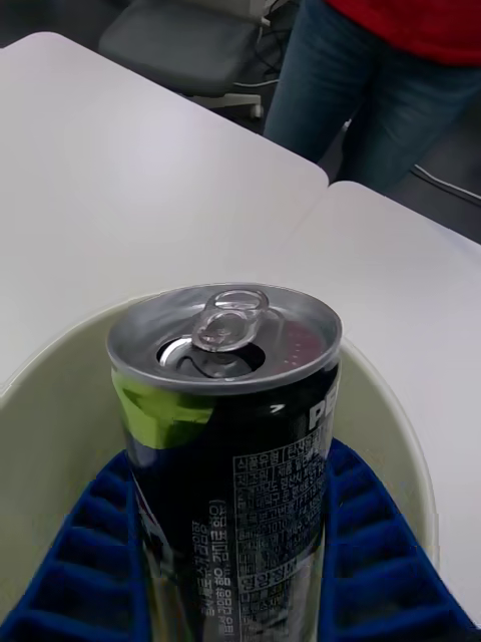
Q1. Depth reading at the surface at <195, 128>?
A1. 0.608 metres.

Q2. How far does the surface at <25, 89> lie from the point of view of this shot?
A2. 0.612 metres.

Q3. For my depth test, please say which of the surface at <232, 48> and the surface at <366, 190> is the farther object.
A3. The surface at <232, 48>.

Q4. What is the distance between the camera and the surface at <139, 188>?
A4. 0.540 metres.

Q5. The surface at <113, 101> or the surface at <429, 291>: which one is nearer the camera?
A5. The surface at <429, 291>.

